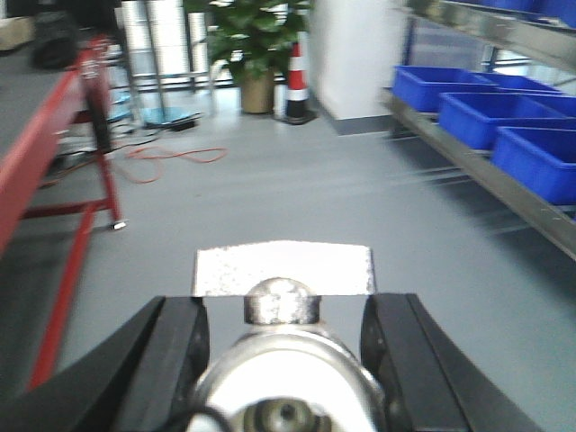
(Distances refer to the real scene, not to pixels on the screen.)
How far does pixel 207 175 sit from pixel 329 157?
73.5cm

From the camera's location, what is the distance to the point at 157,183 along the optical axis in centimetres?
237.4

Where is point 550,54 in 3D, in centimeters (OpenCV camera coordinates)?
(91.8, -47.7, 150.7)

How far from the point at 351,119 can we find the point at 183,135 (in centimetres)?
108.9

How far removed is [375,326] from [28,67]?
1.83 meters

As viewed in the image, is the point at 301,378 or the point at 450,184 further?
the point at 450,184

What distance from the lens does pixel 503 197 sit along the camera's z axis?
1.74 metres

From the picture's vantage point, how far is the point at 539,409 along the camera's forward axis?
1313mm

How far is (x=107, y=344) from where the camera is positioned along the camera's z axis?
0.10 metres

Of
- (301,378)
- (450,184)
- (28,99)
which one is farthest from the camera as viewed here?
(450,184)

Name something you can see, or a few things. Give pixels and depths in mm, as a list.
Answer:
- silver valve [286,378]: 95 mm

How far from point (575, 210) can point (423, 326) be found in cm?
176.4

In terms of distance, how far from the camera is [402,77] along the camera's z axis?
7.942 ft

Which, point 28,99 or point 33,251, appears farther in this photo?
point 33,251

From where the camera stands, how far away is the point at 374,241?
196.7cm

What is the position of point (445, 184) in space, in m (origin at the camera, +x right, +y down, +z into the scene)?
(0.897, -0.060, 2.377)

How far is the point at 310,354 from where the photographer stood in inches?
3.94

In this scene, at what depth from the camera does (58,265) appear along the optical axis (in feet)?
5.96
